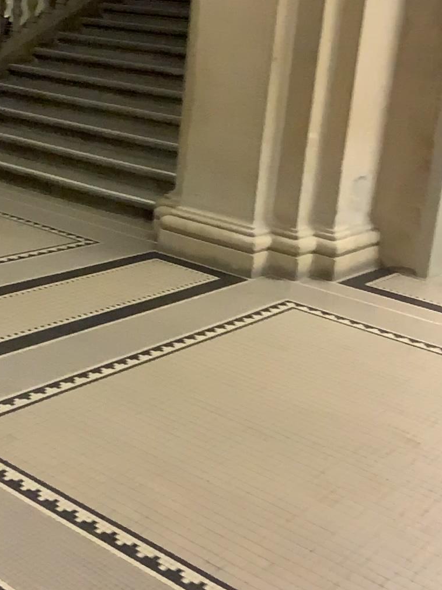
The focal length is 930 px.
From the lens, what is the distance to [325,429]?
11.6 ft

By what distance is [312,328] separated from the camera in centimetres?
459

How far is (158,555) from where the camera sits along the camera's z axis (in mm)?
2630

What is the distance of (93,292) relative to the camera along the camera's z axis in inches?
186

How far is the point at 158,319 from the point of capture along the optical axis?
4.48 m

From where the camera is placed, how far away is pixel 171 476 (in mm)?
3062

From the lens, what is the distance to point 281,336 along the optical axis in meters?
4.43

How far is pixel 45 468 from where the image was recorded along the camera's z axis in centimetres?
302

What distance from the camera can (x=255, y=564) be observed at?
2.64 metres
